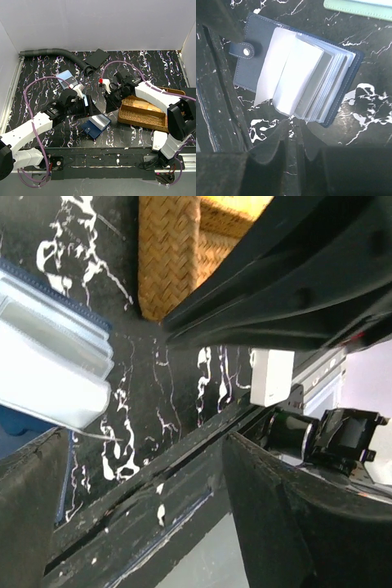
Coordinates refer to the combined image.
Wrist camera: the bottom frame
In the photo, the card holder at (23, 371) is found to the left of the gripper.
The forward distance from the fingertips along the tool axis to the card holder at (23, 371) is 7 centimeters.
